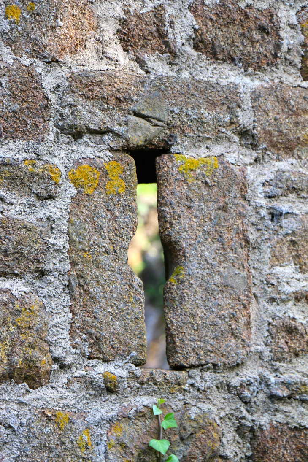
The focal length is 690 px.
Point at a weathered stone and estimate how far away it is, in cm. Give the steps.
Position in the image: (204, 259)
Endpoints: (197, 160), (210, 361)
Span in pixels = sqrt((210 - 197)**2 + (361 - 160)**2) = 201 px
Physical span ~ 35.2 cm
Distance = focal length * physical span / span in pixels = 690 * 35.2 / 201 = 120.8 cm
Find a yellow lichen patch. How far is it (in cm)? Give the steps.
Position in the image: (195, 165)
Endpoints: (179, 166), (217, 165)
Span in pixels = sqrt((217 - 179)**2 + (166 - 165)**2) = 38 px
Physical span ~ 6.9 cm
Distance = focal length * physical span / span in pixels = 690 * 6.9 / 38 = 125.3 cm
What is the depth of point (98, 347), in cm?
113.3
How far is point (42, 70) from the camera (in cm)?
116.0
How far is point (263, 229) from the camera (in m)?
1.243
